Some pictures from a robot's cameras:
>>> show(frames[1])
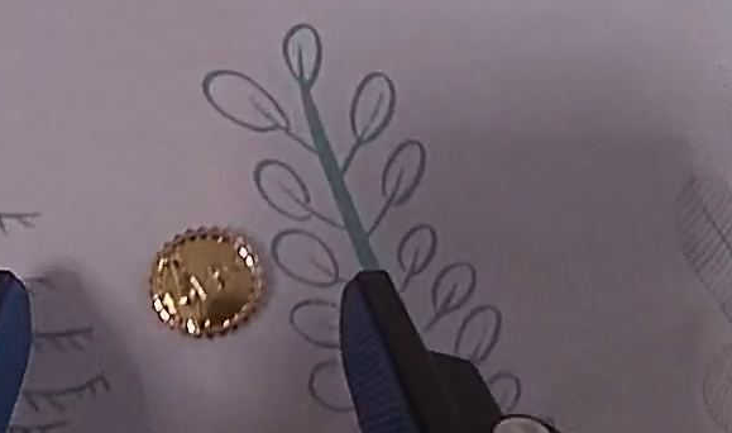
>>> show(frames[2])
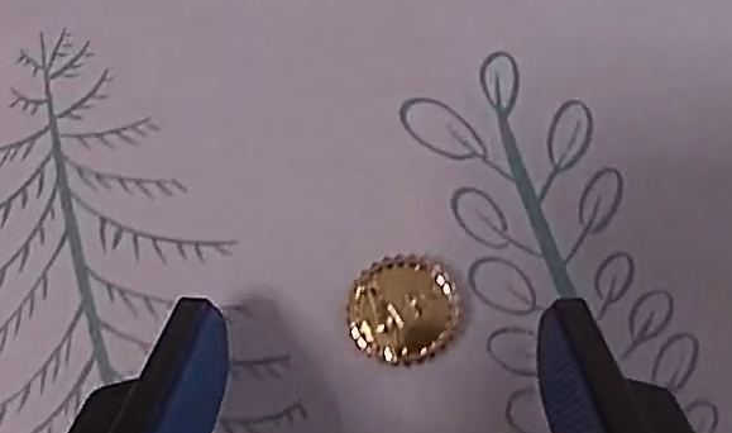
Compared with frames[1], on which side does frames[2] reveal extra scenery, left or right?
Left
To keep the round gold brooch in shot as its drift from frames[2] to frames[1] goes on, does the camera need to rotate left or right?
Left
